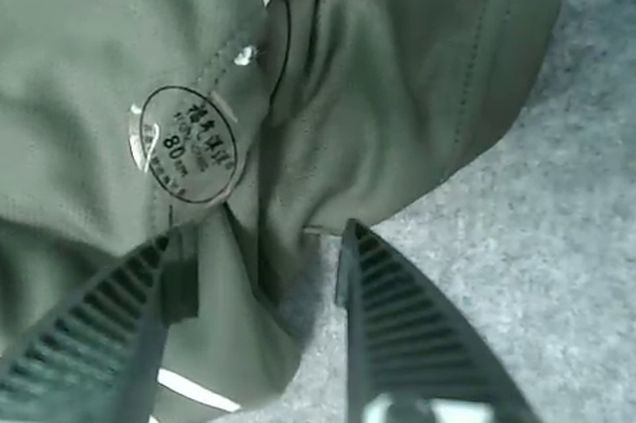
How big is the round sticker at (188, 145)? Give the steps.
Physical size ≈ 2.3 cm
Endpoints: (141, 145), (235, 145)
Size in pixels = 235 - 141 = 94 px
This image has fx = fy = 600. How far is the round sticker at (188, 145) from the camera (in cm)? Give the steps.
Distance from the camera = focal length · physical size / size in pixels = 600 · 2.3 / 94 = 14.7 cm
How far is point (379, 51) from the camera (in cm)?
16.8
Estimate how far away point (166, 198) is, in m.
0.148
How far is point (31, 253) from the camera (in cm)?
14.8
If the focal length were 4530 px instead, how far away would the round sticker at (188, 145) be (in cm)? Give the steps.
Distance from the camera = focal length · physical size / size in pixels = 4530 · 2.3 / 94 = 110.8 cm
